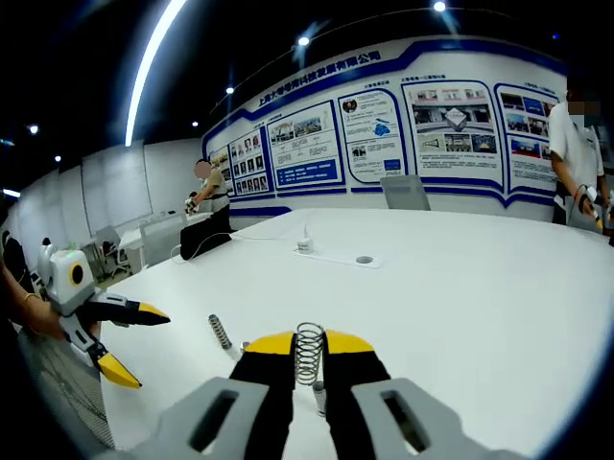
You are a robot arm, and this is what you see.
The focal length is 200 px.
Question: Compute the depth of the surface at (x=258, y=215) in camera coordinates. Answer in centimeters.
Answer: 361.0

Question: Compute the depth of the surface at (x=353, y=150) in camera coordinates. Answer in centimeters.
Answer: 211.3

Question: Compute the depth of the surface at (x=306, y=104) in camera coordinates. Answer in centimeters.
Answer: 221.7

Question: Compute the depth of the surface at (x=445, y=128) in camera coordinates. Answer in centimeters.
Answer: 140.8

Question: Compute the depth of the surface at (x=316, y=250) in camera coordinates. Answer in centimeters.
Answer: 57.5

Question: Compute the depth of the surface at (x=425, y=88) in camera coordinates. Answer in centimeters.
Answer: 134.3

